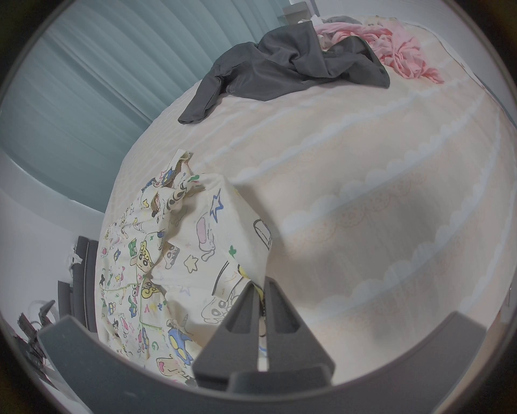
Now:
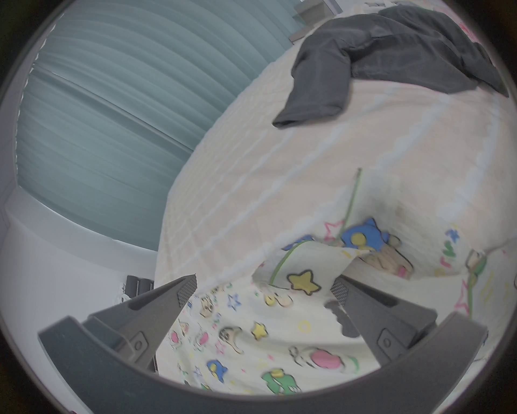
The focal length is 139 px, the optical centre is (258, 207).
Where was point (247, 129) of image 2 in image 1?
[177, 118]
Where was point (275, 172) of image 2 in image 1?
[167, 149]
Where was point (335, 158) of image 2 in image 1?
[183, 144]
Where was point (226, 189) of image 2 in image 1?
[151, 157]
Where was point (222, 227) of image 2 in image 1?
[141, 178]
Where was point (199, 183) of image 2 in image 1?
[143, 152]
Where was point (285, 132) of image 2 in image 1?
[182, 127]
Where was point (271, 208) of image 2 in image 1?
[158, 167]
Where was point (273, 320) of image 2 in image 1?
[139, 214]
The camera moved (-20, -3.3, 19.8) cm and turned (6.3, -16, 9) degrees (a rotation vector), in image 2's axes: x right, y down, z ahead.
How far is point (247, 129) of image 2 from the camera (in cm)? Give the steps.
Match in image 1: (177, 118)
Lens distortion: too large to triangulate
Depth ≈ 36.7 cm
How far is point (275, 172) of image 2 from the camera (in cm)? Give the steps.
Match in image 1: (167, 149)
Lens distortion: too large to triangulate
Depth ≈ 21.7 cm
